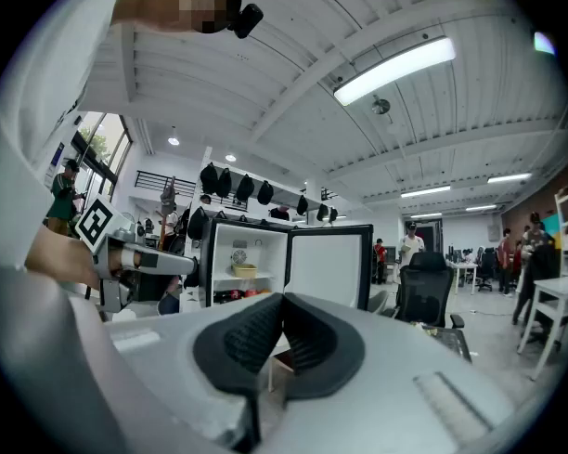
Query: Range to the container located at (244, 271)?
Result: approximately 63.5cm
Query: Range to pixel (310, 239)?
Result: approximately 65.1cm
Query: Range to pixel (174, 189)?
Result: approximately 108.4cm
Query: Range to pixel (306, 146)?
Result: approximately 232.6cm
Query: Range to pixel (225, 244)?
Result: approximately 75.9cm
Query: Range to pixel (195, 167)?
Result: approximately 402.8cm
